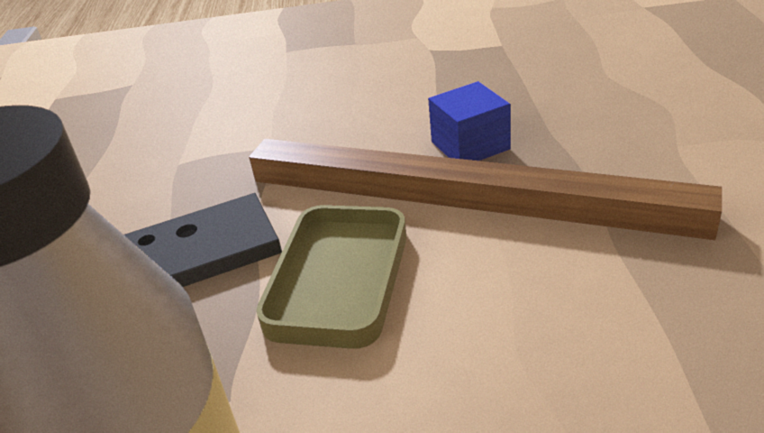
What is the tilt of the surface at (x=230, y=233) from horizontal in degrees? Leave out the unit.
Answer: 0
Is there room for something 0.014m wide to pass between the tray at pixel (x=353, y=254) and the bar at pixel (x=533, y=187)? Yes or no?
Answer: yes
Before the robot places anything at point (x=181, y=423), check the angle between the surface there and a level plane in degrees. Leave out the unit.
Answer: 90
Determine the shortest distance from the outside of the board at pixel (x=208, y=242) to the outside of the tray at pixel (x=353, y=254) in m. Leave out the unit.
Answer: 0.005
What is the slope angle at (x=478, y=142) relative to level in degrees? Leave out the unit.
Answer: 90
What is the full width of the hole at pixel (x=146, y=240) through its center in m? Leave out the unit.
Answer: 0.008
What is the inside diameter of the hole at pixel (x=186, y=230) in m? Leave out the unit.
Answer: 0.010
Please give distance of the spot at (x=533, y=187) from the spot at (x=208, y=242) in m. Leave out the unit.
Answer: 0.146
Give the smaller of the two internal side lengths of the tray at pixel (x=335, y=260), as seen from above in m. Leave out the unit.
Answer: 0.045
